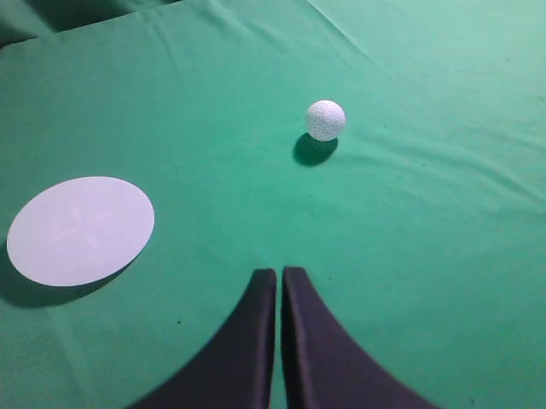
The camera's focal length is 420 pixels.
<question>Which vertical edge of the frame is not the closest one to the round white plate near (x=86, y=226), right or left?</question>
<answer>Right</answer>
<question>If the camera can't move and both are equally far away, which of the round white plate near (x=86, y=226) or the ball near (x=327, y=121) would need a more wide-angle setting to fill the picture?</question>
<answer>The round white plate</answer>
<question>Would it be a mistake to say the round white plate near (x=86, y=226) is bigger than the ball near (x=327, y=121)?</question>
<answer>No</answer>
